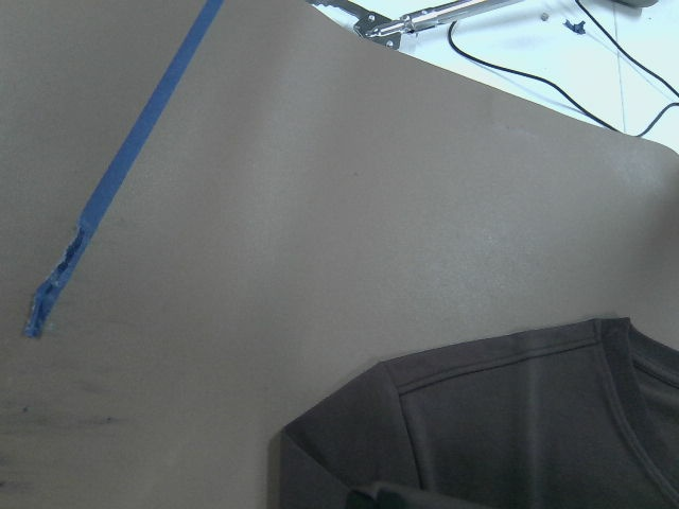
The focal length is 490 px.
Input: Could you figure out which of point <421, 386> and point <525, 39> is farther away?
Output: Point <525, 39>
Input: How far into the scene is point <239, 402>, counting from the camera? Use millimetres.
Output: 223 mm
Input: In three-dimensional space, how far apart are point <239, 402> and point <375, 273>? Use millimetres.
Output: 98 mm
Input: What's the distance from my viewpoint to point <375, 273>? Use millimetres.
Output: 269 mm
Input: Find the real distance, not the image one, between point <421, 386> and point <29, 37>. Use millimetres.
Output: 293 mm
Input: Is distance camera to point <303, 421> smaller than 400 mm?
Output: Yes
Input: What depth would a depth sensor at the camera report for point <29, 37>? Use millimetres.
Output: 281 mm
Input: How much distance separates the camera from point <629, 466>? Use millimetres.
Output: 255 mm
